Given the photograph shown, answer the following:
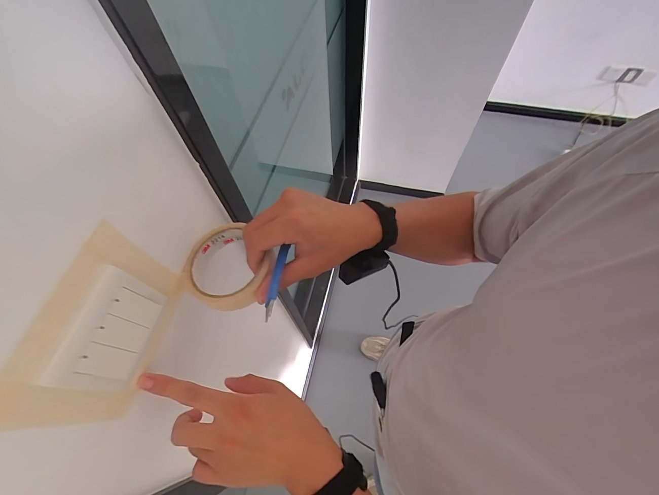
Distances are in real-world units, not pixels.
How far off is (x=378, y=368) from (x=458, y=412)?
1.190 feet

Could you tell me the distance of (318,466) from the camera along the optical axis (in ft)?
0.968

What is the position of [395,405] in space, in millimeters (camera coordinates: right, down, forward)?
(91, 218, 424)

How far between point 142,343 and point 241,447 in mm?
134

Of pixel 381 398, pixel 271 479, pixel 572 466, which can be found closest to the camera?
pixel 572 466

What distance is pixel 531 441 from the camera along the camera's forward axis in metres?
0.209

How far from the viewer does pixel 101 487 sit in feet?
0.920

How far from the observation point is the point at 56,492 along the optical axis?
0.235 meters

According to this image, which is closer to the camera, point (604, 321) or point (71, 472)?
point (604, 321)

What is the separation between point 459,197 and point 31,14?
1.504ft

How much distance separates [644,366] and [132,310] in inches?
13.70

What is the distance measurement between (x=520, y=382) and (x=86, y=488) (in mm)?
371

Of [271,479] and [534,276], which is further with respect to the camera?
[271,479]

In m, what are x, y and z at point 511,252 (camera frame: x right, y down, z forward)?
(0.186, 0.005, 0.314)

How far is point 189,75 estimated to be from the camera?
206.5 centimetres

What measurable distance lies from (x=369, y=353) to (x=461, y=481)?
1.257 m

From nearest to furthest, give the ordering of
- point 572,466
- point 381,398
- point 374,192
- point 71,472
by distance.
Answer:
point 572,466 < point 71,472 < point 381,398 < point 374,192

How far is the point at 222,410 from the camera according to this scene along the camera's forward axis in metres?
0.300

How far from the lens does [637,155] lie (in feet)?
0.709

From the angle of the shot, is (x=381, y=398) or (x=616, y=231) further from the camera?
(x=381, y=398)

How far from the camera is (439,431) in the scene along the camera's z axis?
0.308 metres

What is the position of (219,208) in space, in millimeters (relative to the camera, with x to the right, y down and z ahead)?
(-132, -47, 369)

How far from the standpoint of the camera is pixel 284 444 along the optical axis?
29.5 cm
